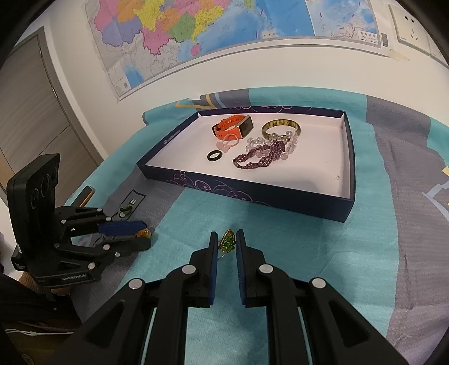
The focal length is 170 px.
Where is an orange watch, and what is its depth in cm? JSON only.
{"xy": [242, 123], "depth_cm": 25.2}
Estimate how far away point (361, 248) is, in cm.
10.6
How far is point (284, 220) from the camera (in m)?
0.150
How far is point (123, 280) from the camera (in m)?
0.150
